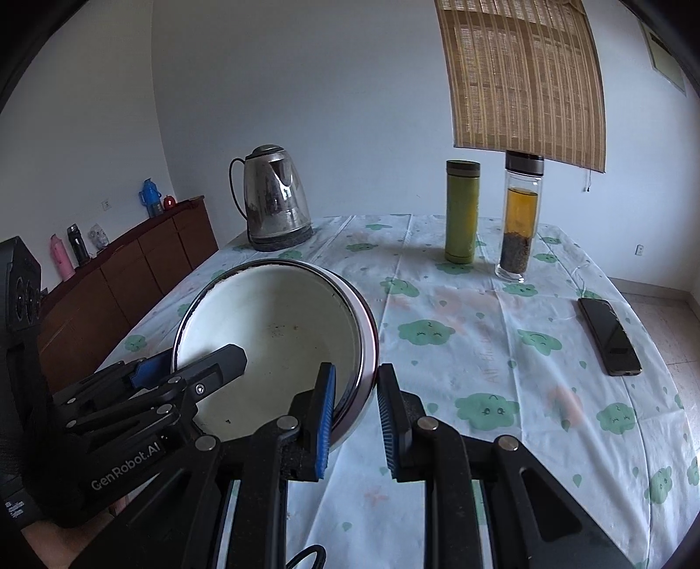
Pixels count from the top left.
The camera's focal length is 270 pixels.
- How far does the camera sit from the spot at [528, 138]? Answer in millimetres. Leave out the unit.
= 1220
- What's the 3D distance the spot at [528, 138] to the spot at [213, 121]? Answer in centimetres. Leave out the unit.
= 236.4
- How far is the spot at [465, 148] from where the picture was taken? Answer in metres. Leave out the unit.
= 1.395
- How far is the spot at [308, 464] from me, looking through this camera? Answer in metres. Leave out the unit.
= 0.065
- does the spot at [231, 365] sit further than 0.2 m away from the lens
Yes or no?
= No.
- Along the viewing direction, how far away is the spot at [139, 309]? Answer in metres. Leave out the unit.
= 1.568
